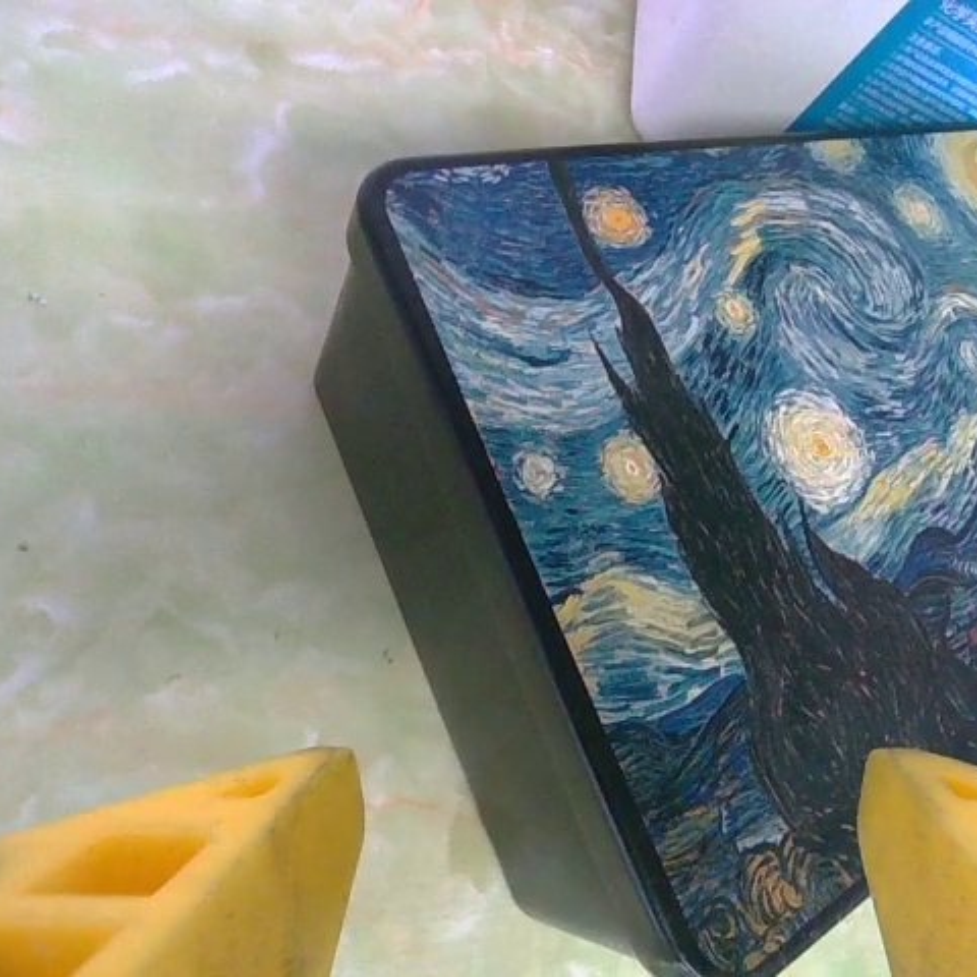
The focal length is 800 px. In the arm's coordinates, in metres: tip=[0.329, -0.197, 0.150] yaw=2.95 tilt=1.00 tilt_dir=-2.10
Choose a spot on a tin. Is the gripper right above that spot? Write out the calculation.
Tin: pixel (807, 507)
Where the gripper would land: (377, 784)
Offset right in the image ~ 0.074 m
Offset up in the image ~ 0.060 m
Image right, in the arm's axes = (cos(yaw), sin(yaw)) = (cos(2.95), sin(2.95)) = (-0.982, 0.190)
Image up, in the arm's axes = (-sin(yaw), cos(yaw)) = (-0.190, -0.982)
Move = offset right * image right + offset up * image up = 0.074 * (-0.982, 0.190) + 0.060 * (-0.190, -0.982) = (-0.084, -0.045) m
Target = tip + move = (0.329, -0.197) + (-0.084, -0.045) = (0.245, -0.242) m
Length of the move = sqrt((-0.084)**2 + (-0.045)**2) = 0.095 m
Lined up (within 0.02 m)? 0.095 >= 0.02, so no
